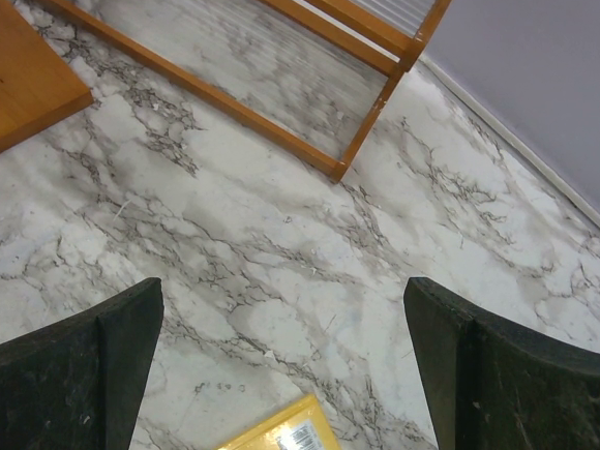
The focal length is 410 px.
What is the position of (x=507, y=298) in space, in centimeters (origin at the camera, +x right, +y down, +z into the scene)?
(22.7, 8.0, 43.9)

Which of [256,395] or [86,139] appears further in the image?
[86,139]

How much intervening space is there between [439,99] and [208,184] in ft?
1.049

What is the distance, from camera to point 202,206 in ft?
1.319

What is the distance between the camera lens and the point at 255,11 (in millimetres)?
511

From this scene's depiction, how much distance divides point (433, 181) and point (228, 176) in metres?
0.237

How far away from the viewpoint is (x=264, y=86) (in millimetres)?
472

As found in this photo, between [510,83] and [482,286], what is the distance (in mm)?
260

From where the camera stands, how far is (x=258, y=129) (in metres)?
0.437

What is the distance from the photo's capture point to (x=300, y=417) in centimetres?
33.8

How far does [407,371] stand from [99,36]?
1.555 feet

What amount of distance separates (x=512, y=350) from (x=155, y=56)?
45.4 cm

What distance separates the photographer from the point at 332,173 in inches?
16.57

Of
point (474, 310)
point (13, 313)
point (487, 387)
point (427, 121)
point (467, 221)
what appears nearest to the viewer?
point (487, 387)

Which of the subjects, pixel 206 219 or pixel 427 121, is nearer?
pixel 206 219

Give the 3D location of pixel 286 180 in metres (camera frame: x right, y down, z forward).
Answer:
(-0.015, -0.047, 0.433)

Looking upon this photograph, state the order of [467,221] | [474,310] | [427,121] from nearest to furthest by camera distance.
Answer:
[474,310] → [467,221] → [427,121]

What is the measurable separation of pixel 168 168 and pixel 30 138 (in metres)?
0.130

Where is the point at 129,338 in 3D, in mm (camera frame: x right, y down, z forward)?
(-50, 33, 118)

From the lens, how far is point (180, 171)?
0.411 m

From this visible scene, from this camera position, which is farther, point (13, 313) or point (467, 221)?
point (467, 221)

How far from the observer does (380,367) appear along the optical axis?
0.381 m

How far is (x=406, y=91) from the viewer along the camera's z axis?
20.47 inches
